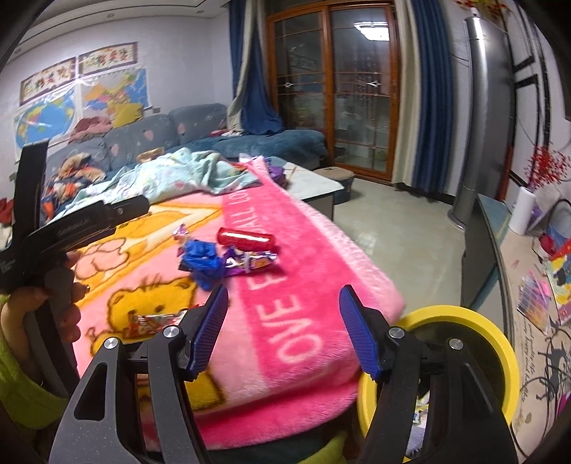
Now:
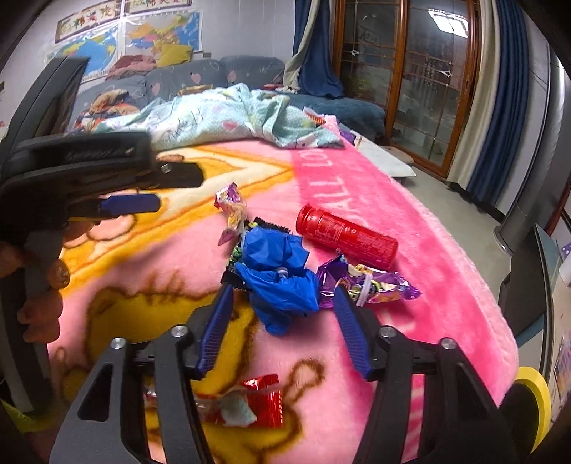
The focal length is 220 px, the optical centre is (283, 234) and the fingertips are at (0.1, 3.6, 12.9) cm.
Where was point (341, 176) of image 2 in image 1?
[254, 206]
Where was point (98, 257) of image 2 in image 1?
[108, 278]
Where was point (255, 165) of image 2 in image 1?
[198, 210]
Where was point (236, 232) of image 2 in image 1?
[184, 247]
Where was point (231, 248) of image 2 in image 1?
[182, 255]
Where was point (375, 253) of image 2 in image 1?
[259, 244]
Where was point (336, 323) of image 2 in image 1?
[237, 281]
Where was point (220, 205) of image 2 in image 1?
[176, 237]
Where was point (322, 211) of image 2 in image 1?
[230, 228]
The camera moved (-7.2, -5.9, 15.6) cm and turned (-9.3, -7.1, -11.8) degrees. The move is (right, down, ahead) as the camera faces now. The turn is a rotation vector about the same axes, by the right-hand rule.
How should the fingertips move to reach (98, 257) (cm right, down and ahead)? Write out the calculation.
Same point in image 1: (108, 278)
Lens distortion: too large to triangulate
Estimated depth ≈ 17.6 cm
Right of the camera ≈ -20.3 cm
Down from the camera ≈ 2.5 cm
Offset = (right, down, depth) − fingertips = (-20.3, 2.5, 17.6) − (0.1, 3.6, 12.9) = (-20.4, -1.1, 4.7) cm
Between the fingers? no
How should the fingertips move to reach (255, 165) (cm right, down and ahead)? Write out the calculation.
Same point in image 1: (198, 210)
Lens distortion: too large to triangulate
Estimated depth ≈ 33.4 cm
Right of the camera ≈ -4.4 cm
Down from the camera ≈ -11.0 cm
Offset = (right, down, depth) − fingertips = (-4.4, -11.0, 33.4) − (0.1, 3.6, 12.9) = (-4.5, -14.6, 20.5) cm
Between the fingers? no
